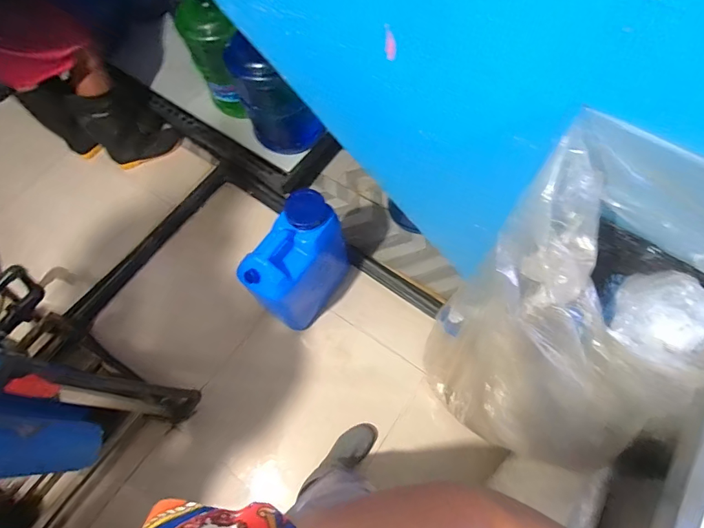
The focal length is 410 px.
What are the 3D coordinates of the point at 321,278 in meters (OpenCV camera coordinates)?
(-0.096, 0.051, 1.365)

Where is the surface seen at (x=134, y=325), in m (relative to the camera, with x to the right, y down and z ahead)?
(-0.829, 0.238, 1.637)

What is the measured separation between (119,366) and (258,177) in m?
0.83

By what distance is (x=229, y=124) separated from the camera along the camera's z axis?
1.58m

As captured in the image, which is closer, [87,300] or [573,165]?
[573,165]

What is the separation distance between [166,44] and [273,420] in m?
1.61

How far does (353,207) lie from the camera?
1643 millimetres

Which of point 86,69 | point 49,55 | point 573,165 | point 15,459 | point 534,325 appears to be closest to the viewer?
point 573,165

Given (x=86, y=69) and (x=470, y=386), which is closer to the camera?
(x=470, y=386)

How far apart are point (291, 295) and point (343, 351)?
0.34 meters

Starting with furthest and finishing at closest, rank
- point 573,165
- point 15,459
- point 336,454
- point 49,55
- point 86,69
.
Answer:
point 49,55 > point 86,69 > point 336,454 > point 15,459 > point 573,165

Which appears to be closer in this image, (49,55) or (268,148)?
(268,148)

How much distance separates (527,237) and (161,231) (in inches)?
59.84

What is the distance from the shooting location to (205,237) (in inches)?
67.33

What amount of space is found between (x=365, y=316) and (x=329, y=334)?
0.482 feet

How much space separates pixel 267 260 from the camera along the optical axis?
3.826 ft

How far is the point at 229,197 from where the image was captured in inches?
67.25

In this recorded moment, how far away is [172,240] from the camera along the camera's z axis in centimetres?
171.3

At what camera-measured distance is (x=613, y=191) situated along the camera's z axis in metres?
0.60

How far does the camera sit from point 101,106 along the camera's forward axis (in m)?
1.65

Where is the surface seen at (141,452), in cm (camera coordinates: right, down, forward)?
(-68.1, 61.8, 138.5)

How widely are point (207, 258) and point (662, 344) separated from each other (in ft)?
5.02

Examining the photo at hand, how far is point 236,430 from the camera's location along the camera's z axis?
1451mm
